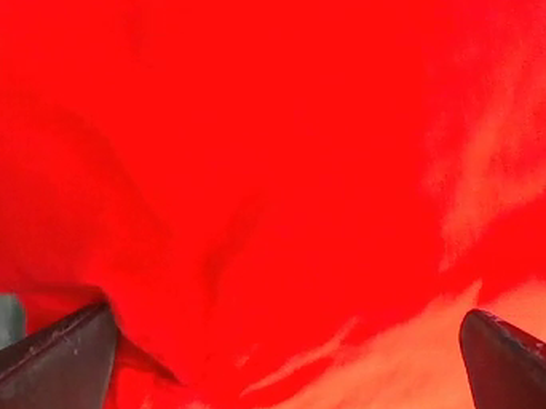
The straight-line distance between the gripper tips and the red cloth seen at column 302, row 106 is 2.0 inches.
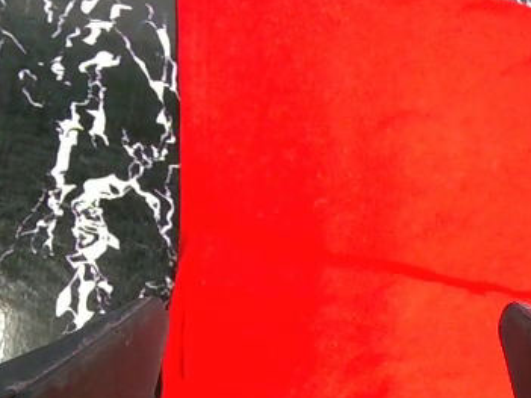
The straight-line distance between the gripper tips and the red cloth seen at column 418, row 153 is 11.4 inches.
